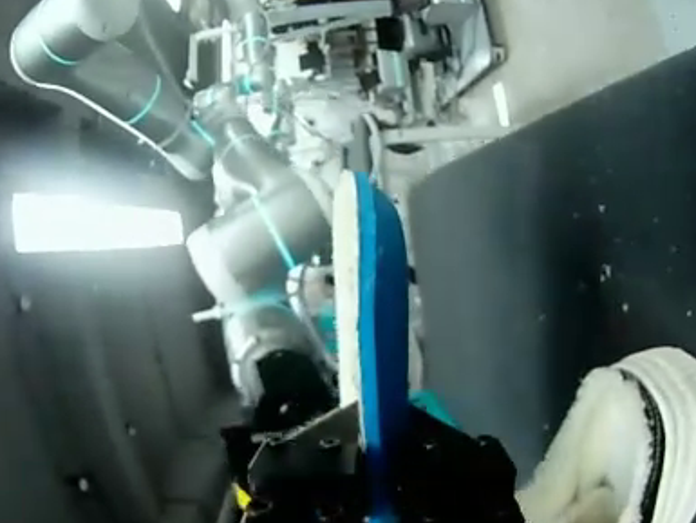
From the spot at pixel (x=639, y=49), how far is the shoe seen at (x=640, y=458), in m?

The distance from the spot at pixel (x=639, y=49) to the shoe seen at (x=640, y=458) is 1.073 meters.

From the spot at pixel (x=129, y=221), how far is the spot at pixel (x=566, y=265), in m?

The distance from the spot at pixel (x=129, y=221) to the spot at pixel (x=566, y=265) is 2.810 meters.

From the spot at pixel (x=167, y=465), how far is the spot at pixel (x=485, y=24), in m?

The distance from the spot at pixel (x=167, y=465) to the spot at pixel (x=485, y=24) is 4.750 meters.

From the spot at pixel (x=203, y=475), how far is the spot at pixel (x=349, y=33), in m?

The distance from the spot at pixel (x=203, y=475) to the spot at pixel (x=349, y=33) is 5.134 meters.

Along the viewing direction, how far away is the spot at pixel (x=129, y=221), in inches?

The spot at pixel (x=129, y=221) sits 95.5 inches from the camera.

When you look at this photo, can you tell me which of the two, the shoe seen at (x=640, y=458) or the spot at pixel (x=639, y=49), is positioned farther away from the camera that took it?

Out of the shoe seen at (x=640, y=458) and the spot at pixel (x=639, y=49), the one further from the camera is the spot at pixel (x=639, y=49).

